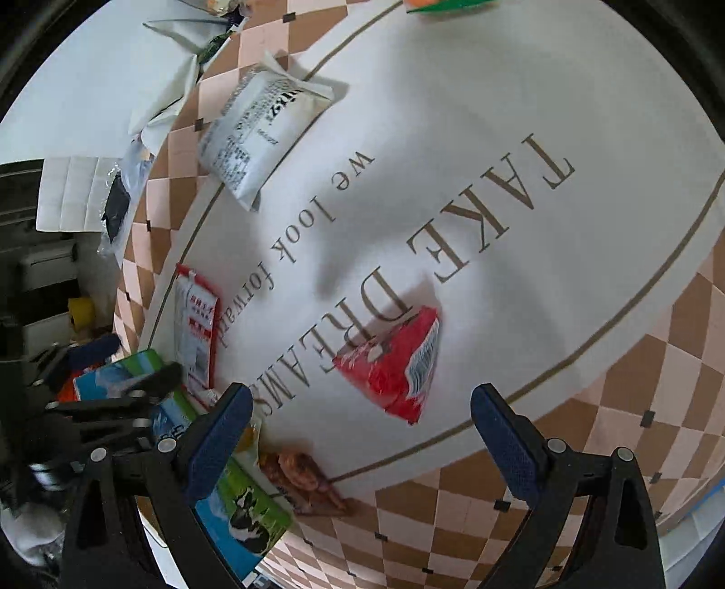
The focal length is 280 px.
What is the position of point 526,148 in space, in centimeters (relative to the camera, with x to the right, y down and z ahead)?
(8.1, -7.7, 10.3)

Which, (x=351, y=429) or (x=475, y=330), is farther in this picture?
(x=351, y=429)

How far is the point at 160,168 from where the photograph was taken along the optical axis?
0.655ft

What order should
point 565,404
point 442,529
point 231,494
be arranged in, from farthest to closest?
point 231,494 > point 442,529 > point 565,404

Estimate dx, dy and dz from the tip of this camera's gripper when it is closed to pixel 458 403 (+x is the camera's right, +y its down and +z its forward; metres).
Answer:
(0.055, 0.018, 0.017)

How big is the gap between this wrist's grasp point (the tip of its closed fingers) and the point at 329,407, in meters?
0.065

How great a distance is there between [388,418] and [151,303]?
10.73 inches

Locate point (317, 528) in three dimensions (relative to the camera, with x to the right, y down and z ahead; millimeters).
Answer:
(-46, 243, 235)

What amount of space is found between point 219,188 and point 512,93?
200 millimetres

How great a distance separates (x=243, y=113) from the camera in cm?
14.1

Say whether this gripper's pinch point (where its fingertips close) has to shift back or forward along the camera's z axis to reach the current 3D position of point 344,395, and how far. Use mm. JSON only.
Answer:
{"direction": "forward", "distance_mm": 45}

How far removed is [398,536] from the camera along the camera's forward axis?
194mm

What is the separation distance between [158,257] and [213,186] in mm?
109

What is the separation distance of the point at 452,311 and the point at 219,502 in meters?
0.261

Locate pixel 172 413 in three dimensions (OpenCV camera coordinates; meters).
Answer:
(-0.185, 0.105, 0.219)

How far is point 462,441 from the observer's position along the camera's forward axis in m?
0.150

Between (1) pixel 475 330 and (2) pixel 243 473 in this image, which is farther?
(2) pixel 243 473

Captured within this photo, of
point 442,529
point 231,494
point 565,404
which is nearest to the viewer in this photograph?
point 565,404

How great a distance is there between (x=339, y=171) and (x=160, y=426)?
0.264 metres

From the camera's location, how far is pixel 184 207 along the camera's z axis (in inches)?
7.64

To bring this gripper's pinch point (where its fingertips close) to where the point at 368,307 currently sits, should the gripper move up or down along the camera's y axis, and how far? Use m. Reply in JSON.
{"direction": "up", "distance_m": 0.036}

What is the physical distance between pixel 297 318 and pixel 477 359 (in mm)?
110

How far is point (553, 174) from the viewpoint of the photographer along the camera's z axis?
10.1 cm

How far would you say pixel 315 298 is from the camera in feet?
0.540

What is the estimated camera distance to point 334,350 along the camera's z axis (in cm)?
16.8

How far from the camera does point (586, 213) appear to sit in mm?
98

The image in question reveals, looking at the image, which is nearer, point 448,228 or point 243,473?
point 448,228
